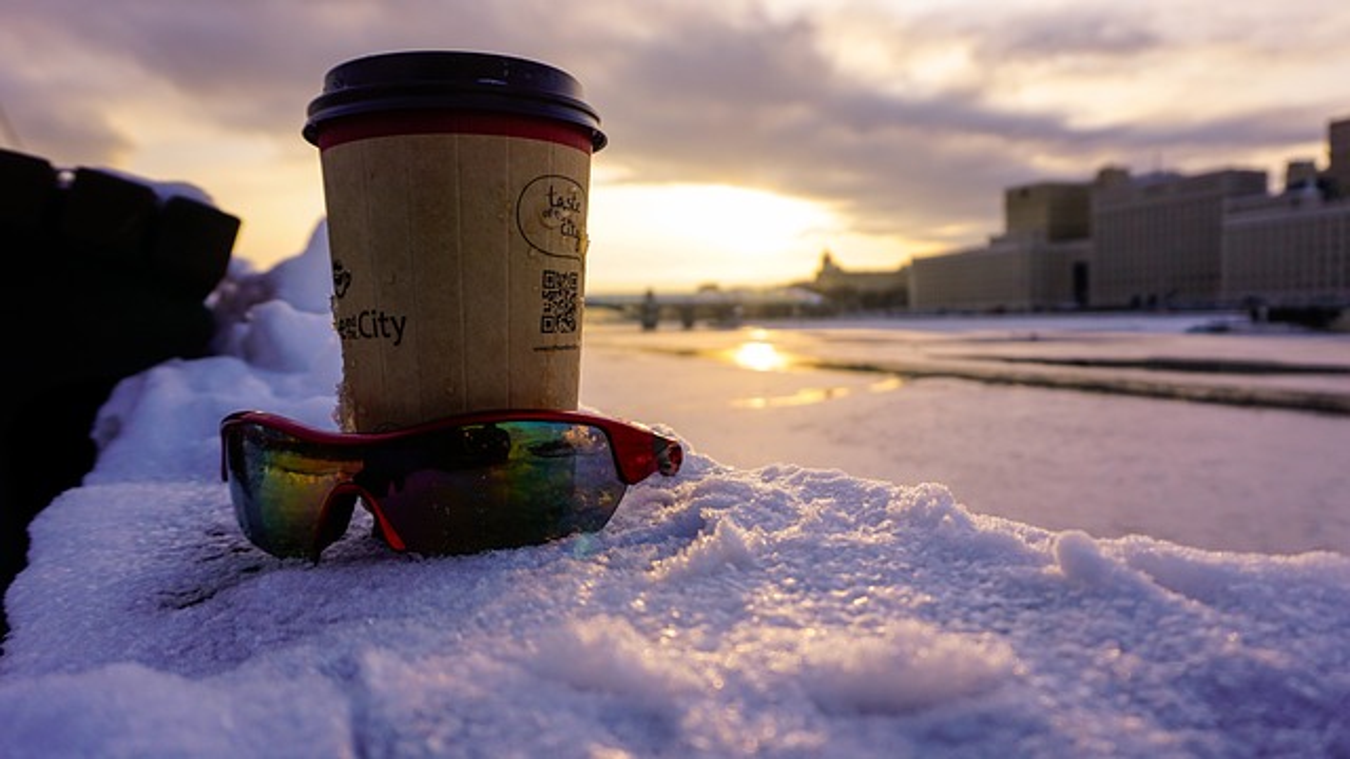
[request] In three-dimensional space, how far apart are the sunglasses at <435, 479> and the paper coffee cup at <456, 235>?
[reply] Between the sunglasses at <435, 479> and the paper coffee cup at <456, 235>, the distance is 7.8 centimetres.
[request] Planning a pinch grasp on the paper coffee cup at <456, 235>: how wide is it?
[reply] For the paper coffee cup at <456, 235>, the width is 8.1 centimetres.
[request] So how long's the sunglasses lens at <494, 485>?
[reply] Tip to tip, the sunglasses lens at <494, 485> measures about 8.1 centimetres.
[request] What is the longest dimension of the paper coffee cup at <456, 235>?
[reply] The estimated length of the paper coffee cup at <456, 235> is 11.5 centimetres.
